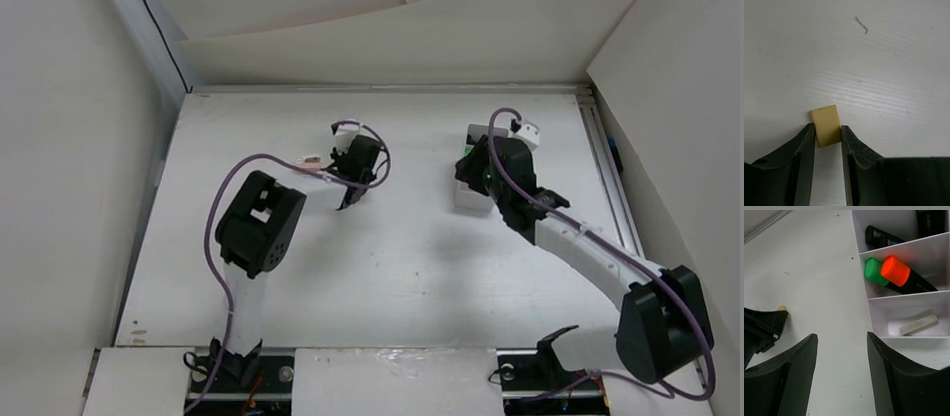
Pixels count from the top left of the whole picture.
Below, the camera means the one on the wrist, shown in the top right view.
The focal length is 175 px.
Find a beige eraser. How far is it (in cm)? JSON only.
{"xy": [824, 116], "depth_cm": 14.6}
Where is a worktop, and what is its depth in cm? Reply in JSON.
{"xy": [891, 67], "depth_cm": 17.0}
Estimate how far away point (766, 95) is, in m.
0.149
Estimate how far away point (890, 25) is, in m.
0.173
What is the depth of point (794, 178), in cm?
7.2
